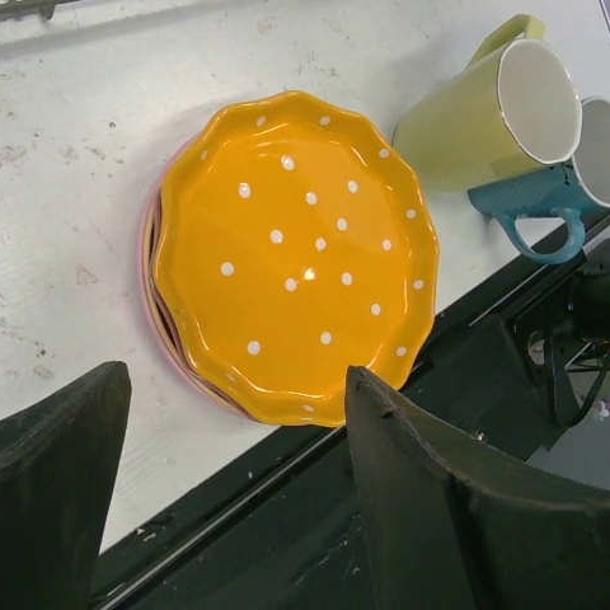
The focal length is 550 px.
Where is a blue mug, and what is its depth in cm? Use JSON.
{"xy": [585, 184], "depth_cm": 40.8}
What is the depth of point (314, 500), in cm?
38.5
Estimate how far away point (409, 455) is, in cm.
8.7
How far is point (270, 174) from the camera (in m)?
0.33
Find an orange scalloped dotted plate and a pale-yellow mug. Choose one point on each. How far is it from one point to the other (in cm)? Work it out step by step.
Orange scalloped dotted plate: pixel (296, 257), depth ~ 33.3 cm
Pale-yellow mug: pixel (492, 127), depth ~ 34.0 cm
Difference across the image ~ 14.7 cm
Depth difference = 34.0 - 33.3 = 0.7 cm
Total distance = sqrt(difference across the image**2 + depth difference**2) = sqrt(14.7**2 + 0.7**2) = 14.7 cm
